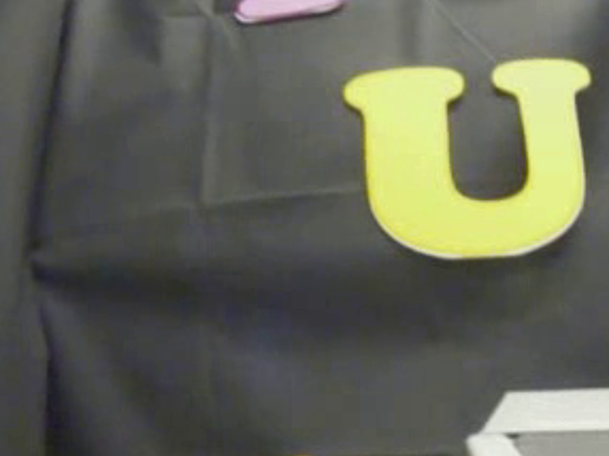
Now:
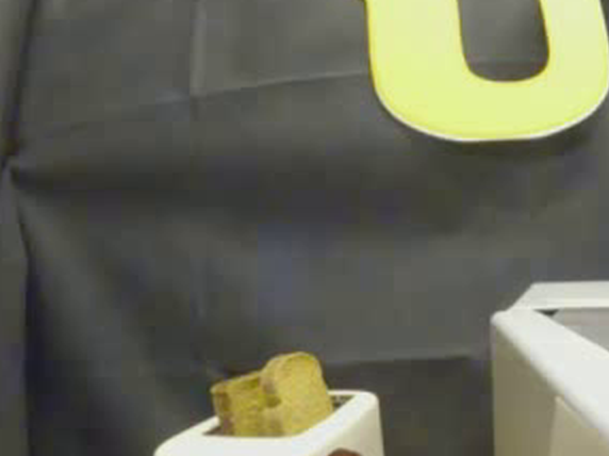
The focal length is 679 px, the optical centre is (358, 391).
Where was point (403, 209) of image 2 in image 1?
[393, 317]
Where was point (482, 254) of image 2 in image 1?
[464, 360]
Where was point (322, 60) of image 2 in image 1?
[323, 175]
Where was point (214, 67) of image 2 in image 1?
[223, 175]
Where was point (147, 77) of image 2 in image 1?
[162, 182]
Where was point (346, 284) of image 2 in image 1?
[340, 384]
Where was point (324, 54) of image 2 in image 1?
[325, 168]
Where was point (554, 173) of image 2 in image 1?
[531, 283]
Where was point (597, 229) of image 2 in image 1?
[568, 335]
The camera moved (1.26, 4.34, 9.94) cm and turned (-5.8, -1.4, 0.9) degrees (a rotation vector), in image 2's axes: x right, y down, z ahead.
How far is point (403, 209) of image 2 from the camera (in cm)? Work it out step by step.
Same point in image 1: (393, 317)
Lens distortion: too large to triangulate
Estimated depth ≈ 79.6 cm
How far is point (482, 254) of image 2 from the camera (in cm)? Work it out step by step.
Same point in image 1: (464, 360)
Lens distortion: too large to triangulate
Estimated depth ≈ 79.5 cm
